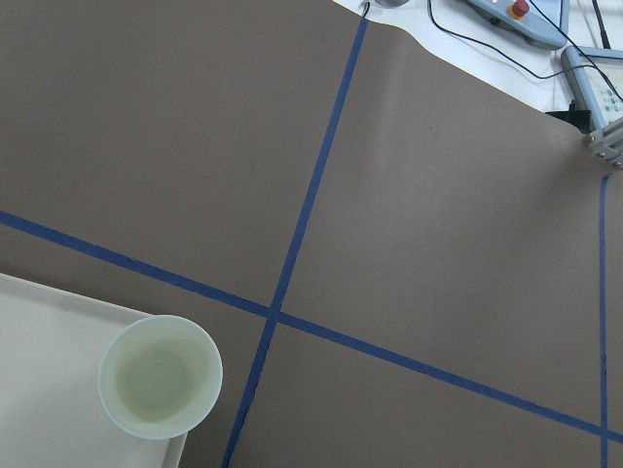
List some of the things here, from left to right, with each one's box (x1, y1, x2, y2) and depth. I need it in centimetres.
1. white tray: [0, 274, 186, 468], 34.5 cm
2. pale green cup: [98, 316, 223, 440], 36.2 cm

